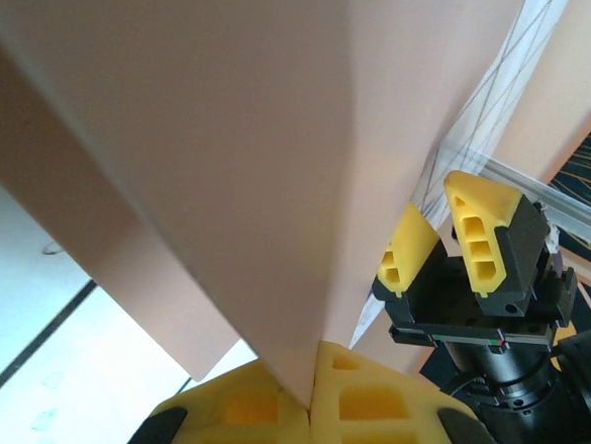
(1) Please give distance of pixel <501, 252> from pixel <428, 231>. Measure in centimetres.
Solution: 7.1
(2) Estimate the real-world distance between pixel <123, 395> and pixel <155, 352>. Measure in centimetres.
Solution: 1.9
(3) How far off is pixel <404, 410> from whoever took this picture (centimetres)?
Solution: 6.5
